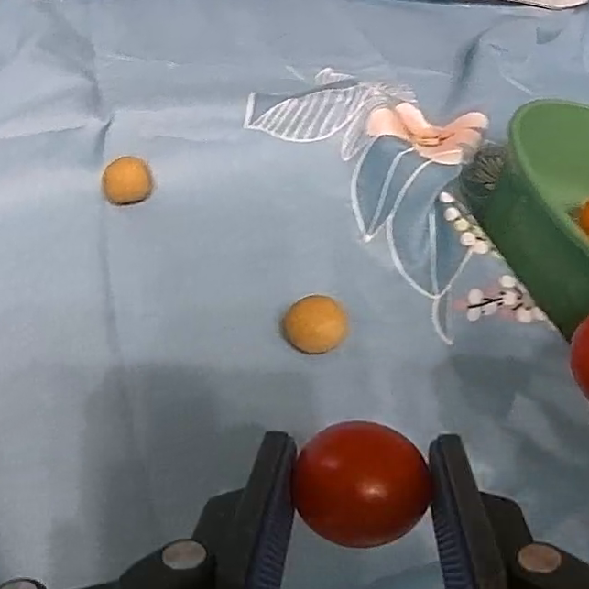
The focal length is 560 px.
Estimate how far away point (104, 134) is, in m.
0.264
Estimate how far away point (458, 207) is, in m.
0.300
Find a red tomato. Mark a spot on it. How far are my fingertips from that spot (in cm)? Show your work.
Where the fingertips would meet: pixel (369, 455), depth ≈ 13.1 cm
Red tomato: pixel (360, 481), depth ≈ 10.3 cm
Forward = object depth - fingertip depth = 10.3 - 13.1 = -2.8 cm
Right of the fingertips ≈ -0.2 cm
Down from the fingertips ≈ -0.2 cm
Distance = √(forward² + right² + down²) = √((-2.8)² + (-0.2)² + (-0.2)²) = 2.8 cm
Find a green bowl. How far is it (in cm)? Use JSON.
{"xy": [569, 155], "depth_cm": 36.9}
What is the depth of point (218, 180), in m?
0.299
